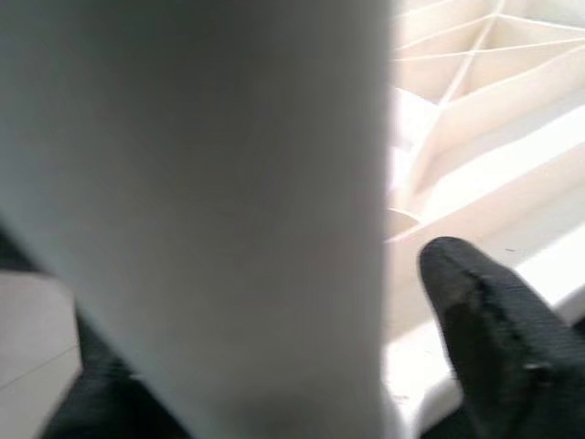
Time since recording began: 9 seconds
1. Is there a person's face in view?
No, there is no face in view.
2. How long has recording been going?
Recording has been going for 9 seconds.
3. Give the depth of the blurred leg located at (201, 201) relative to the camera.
Approximately 53 millimeters.
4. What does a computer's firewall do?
A firewall filters network traffic to block unwanted connections.
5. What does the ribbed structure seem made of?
Moulded plastic
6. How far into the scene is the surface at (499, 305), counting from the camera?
Approximately 64 millimeters.
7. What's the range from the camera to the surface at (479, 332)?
Approximately 67 millimeters.
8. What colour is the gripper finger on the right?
Black or dark grey
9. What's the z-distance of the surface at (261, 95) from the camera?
Approximately 50 millimeters.
